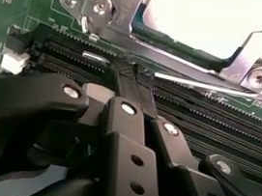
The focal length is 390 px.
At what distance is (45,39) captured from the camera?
0.158m

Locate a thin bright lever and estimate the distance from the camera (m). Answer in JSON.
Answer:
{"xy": [203, 85], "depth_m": 0.170}

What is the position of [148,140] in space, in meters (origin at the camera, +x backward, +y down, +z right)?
(-0.122, 0.013, 0.005)

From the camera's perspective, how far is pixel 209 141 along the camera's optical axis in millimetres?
187

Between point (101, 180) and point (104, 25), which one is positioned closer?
point (101, 180)

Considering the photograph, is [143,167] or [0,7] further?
[0,7]

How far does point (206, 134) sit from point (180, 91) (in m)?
0.028

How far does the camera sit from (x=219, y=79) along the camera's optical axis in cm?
16.5

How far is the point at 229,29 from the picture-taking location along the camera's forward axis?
0.146 m

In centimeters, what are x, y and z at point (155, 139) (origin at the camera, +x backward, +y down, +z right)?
(-11.9, 1.3, 0.7)

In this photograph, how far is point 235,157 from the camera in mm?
188

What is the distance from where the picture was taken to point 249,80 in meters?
0.158

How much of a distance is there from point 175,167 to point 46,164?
36mm

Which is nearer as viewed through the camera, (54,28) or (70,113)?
(70,113)

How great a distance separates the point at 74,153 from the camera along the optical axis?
110 mm

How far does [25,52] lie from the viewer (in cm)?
15.6

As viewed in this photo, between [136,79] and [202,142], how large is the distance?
0.183 ft

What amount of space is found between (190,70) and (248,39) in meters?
0.027
